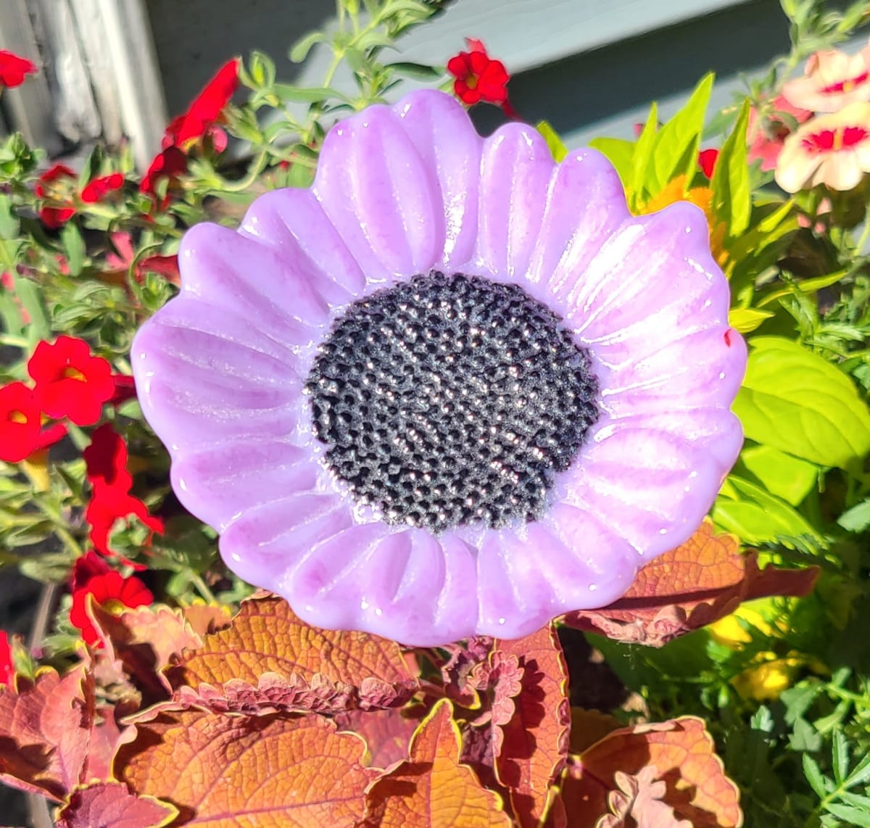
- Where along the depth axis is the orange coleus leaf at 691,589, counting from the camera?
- 0.347 m.
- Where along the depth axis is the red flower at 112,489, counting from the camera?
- 0.396 m.
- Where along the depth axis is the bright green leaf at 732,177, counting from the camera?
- 0.394 m.
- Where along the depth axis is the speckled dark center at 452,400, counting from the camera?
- 0.309 m.
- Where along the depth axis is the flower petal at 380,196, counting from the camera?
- 0.328 m.
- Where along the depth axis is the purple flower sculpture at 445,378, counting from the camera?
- 0.311 m.
